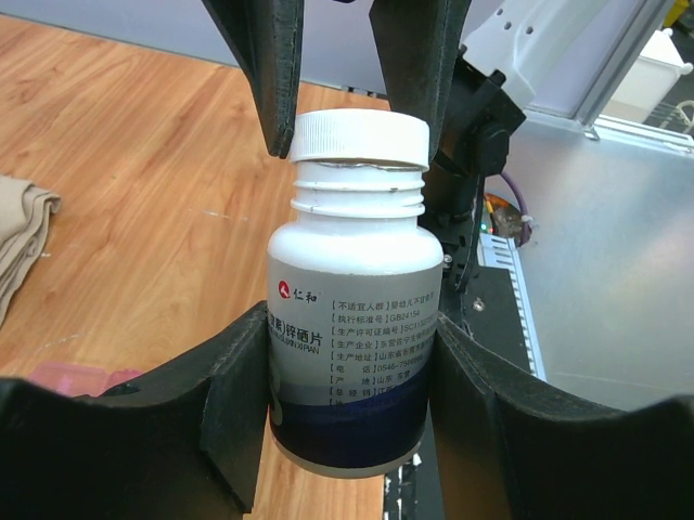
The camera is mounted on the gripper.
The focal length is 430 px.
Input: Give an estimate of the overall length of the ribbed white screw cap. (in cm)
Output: 3.4
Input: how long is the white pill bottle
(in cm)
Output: 9.5
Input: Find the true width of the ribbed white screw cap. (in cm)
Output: 1.2
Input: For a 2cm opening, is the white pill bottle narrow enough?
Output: no
